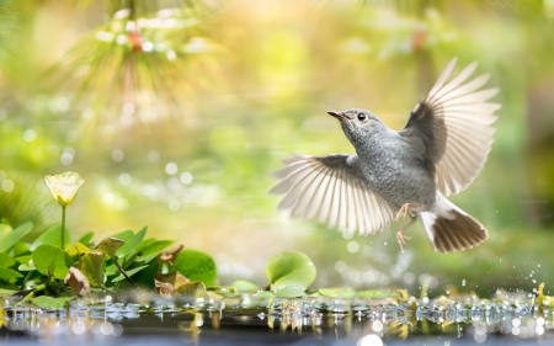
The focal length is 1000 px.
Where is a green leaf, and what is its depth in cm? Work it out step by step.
Location: (291, 271)
Opposite edges: (266, 272), (315, 270)
Size in pixels = √((315 - 266)² + (272 - 270)²) = 49 px
Physical size ≈ 3.3 cm
Distance = focal length · physical size / size in pixels = 1000 · 3.3 / 49 = 67.3 cm
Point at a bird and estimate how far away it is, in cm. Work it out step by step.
Location: (400, 166)
Opposite edges: (280, 208), (494, 129)
Size in pixels = √((494 - 280)² + (208 - 129)²) = 228 px
Physical size ≈ 14.6 cm
Distance = focal length · physical size / size in pixels = 1000 · 14.6 / 228 = 64.0 cm
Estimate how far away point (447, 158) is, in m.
0.637
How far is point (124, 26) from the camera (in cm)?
85.8
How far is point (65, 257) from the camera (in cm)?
59.9
